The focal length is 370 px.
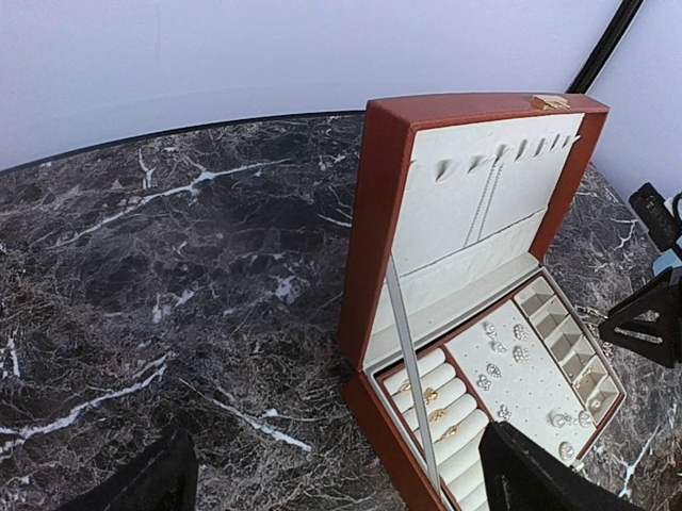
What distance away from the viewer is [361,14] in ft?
1.301

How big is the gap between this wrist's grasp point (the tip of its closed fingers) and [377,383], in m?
0.145

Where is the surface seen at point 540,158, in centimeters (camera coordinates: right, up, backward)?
(15.6, 7.4, -23.7)

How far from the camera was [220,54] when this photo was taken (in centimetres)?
37.7

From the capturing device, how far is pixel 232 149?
1.353 ft

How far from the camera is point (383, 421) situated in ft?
0.740

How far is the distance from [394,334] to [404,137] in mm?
160

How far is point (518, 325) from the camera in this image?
0.917 feet

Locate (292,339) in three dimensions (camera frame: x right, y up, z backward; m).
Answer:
(-0.033, -0.069, -0.302)

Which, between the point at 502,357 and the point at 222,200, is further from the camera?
the point at 222,200

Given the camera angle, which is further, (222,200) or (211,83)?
(211,83)

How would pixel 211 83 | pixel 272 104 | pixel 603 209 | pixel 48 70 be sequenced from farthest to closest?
1. pixel 603 209
2. pixel 272 104
3. pixel 211 83
4. pixel 48 70

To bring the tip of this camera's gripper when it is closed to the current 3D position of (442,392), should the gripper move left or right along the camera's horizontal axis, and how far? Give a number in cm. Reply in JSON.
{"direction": "right", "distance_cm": 7.5}

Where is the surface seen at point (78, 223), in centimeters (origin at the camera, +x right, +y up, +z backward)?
(-26.3, 3.5, -31.6)

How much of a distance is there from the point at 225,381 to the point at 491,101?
0.266m

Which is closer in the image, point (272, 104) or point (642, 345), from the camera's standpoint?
point (642, 345)

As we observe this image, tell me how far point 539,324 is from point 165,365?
0.321 m

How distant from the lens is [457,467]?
0.207 metres

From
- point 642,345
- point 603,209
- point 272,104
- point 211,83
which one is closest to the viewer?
point 642,345

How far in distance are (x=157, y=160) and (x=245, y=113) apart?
147 millimetres

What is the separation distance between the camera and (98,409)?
0.231 metres

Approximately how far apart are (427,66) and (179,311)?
0.494 metres

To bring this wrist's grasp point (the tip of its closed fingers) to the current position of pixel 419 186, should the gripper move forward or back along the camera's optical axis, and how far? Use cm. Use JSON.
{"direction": "forward", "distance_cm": 8.4}

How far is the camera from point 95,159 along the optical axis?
365mm

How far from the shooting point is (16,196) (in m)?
0.313

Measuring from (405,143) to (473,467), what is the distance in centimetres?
21.4

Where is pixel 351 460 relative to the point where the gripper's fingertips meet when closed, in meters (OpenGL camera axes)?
(0.012, -0.104, -0.162)
